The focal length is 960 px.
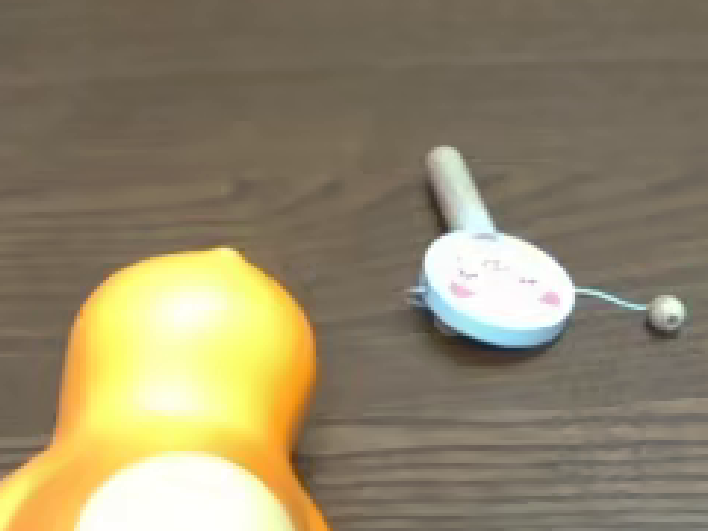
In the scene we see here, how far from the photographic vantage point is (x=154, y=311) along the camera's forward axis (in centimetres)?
22.9

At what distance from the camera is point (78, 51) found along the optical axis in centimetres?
47.3

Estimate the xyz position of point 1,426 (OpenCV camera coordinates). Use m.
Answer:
(-0.098, 0.046, 0.301)

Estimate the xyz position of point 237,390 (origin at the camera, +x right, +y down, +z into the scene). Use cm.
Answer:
(-2.5, 2.8, 22.6)

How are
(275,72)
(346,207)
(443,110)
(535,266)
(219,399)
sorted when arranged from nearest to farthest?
(219,399) < (535,266) < (346,207) < (443,110) < (275,72)

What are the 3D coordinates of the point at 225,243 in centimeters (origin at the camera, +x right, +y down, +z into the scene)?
(-4.3, -0.8, 35.4)

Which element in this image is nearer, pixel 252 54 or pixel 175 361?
pixel 175 361

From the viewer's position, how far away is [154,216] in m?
0.371

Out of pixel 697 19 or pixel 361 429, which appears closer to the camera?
pixel 361 429

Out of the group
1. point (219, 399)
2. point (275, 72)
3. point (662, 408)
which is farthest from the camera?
point (275, 72)

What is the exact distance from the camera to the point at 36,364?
1.048 ft

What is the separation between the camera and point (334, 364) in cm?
30.4

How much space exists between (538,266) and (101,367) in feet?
0.464

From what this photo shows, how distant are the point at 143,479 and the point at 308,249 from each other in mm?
167

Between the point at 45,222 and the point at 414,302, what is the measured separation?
0.465ft

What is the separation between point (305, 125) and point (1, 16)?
18.5cm

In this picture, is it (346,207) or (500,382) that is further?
(346,207)

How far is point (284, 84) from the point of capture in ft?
1.431

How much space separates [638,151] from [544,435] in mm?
151

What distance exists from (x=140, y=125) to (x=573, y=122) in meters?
0.178

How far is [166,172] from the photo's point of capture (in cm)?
39.2

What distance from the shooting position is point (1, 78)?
45.9cm

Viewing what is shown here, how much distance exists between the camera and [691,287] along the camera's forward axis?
0.311 meters
